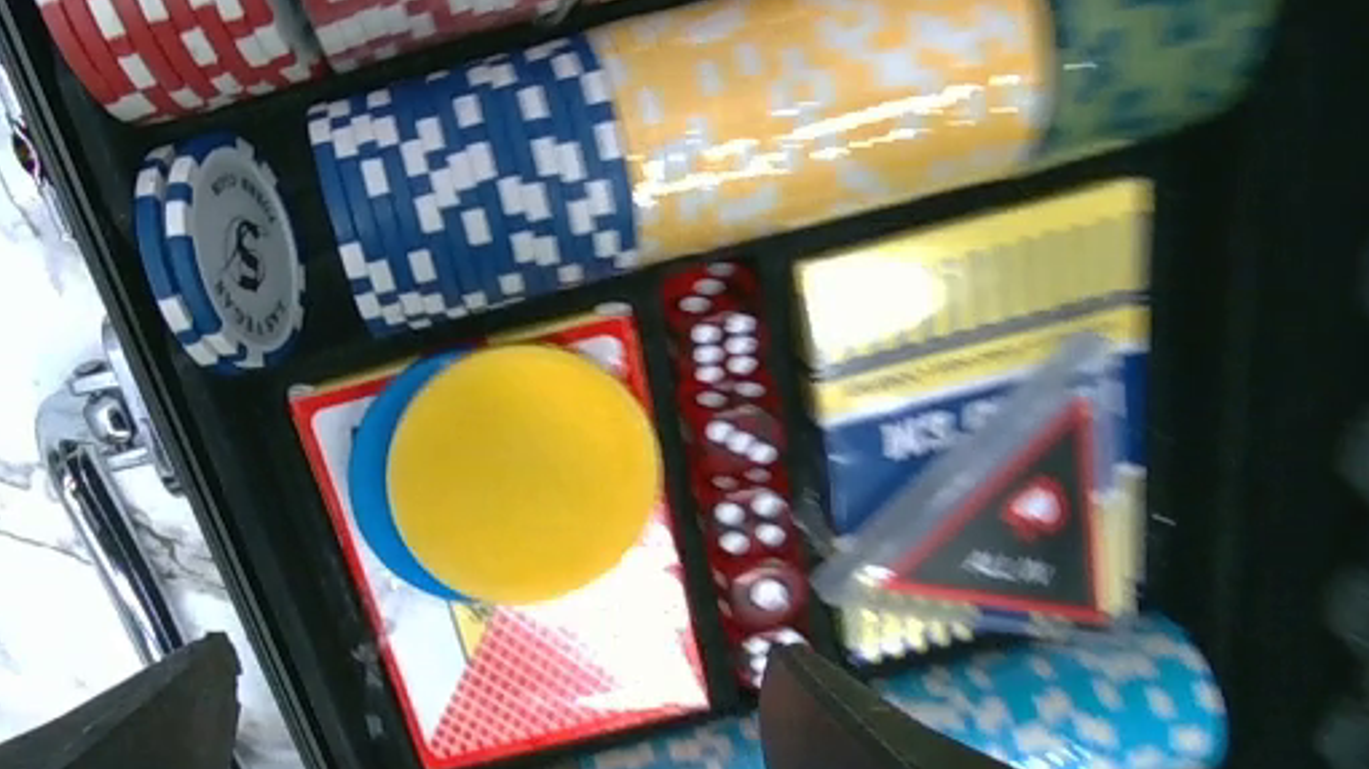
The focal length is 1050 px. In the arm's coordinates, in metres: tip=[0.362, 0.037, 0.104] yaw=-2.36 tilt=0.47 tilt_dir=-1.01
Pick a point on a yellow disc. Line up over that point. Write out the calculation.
Yellow disc: at (526, 456)
Where the gripper would land: (479, 534)
Error right in the image ≈ 0.008 m
Error up in the image ≈ 0.014 m
Image right, in the arm's axes = (cos(yaw), sin(yaw)) = (cos(-2.36), sin(-2.36)) = (-0.710, -0.704)
Image up, in the arm's axes = (-sin(yaw), cos(yaw)) = (0.704, -0.710)
Move = error right × image right + error up × image up = 0.008 × (-0.710, -0.704) + 0.014 × (0.704, -0.710) = (0.004, -0.016) m
New position = tip + move = (0.362, 0.037) + (0.004, -0.016) = (0.366, 0.021) m
Distance to move = √(0.004² + (-0.016)²) = 0.016 m
Lined up to begin with (within 0.02 m)? 0.016 < 0.02, so yes
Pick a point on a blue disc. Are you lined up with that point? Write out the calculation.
Blue disc: at (365, 470)
Where the gripper would land: (479, 534)
Error right in the image ≈ -0.020 m
Error up in the image ≈ 0.010 m
Image right, in the arm's axes = (cos(yaw), sin(yaw)) = (cos(-2.36), sin(-2.36)) = (-0.710, -0.704)
Image up, in the arm's axes = (-sin(yaw), cos(yaw)) = (0.704, -0.710)
Move = error right × image right + error up × image up = -0.020 × (-0.710, -0.704) + 0.010 × (0.704, -0.710) = (0.021, 0.007) m
New position = tip + move = (0.362, 0.037) + (0.021, 0.007) = (0.383, 0.044) m
Distance to move = √(0.021² + 0.007²) = 0.022 m
Lined up (within 0.02 m)? 0.022 ≥ 0.02, so no
